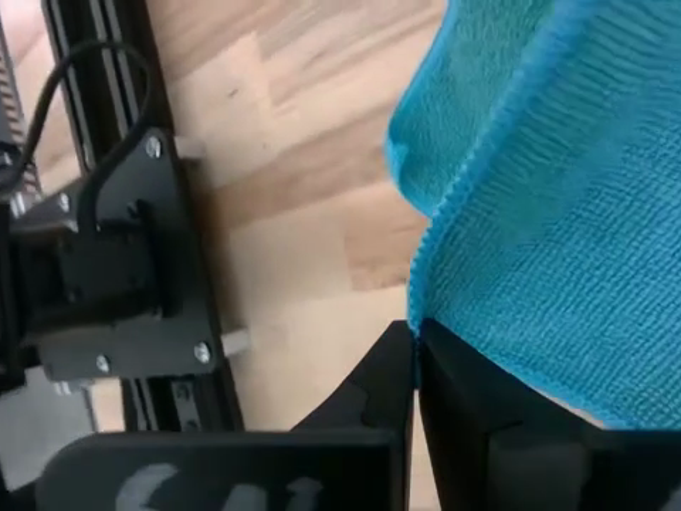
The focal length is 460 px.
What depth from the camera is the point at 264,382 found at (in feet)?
0.83

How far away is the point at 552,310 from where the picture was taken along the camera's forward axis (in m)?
0.14

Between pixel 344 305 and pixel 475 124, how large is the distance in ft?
0.33

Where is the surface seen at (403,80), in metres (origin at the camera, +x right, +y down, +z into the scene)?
(0.025, -0.069, 0.179)

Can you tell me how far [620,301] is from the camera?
130 millimetres

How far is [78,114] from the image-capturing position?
29.0cm

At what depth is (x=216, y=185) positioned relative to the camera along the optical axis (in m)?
0.25

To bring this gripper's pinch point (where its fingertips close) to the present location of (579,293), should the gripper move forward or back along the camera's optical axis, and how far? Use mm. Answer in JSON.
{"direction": "forward", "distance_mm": 25}

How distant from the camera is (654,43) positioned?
0.12 meters

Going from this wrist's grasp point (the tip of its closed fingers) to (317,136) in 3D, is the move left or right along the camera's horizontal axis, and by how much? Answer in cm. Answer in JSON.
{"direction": "left", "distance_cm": 2.7}

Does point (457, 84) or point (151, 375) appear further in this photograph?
point (151, 375)

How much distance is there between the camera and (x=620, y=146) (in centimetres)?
12.4

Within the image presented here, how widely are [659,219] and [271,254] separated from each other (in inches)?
6.61

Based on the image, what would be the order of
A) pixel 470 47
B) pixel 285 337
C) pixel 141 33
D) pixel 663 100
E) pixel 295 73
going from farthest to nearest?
pixel 141 33 → pixel 285 337 → pixel 295 73 → pixel 470 47 → pixel 663 100

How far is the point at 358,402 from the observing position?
0.214 feet

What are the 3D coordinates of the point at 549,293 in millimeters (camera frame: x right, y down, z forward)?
(64, 11, 136)

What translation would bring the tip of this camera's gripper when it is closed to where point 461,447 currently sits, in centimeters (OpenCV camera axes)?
(0.1, 0.9, -4.1)

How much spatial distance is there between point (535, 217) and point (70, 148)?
0.33 metres

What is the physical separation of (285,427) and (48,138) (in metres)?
0.29

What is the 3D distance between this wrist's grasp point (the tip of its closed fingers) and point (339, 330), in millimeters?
110

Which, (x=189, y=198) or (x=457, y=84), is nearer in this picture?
(x=457, y=84)

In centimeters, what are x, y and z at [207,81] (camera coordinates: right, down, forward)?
(-7.0, -9.2, 24.8)

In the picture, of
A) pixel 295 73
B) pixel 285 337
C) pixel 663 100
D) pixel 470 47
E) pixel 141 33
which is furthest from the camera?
pixel 141 33

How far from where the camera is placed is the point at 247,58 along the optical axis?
228 mm

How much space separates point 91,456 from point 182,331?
0.23 metres

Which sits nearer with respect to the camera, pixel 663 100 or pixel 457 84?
pixel 663 100

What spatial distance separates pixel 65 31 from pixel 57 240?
0.15 m
